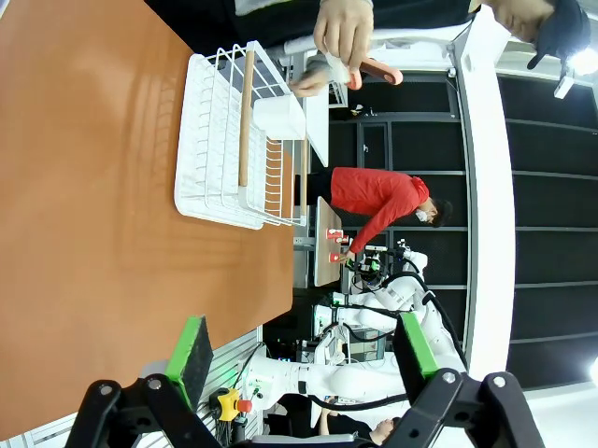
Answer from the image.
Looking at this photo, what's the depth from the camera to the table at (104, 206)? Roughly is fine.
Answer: Maybe 38cm.
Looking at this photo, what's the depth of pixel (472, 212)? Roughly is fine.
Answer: Maybe 441cm.
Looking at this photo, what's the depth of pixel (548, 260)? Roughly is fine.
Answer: Maybe 385cm.
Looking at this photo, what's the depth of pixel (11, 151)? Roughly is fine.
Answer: Maybe 24cm.
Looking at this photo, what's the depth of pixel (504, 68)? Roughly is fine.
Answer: Maybe 421cm.
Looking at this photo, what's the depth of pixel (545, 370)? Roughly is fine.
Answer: Maybe 369cm.
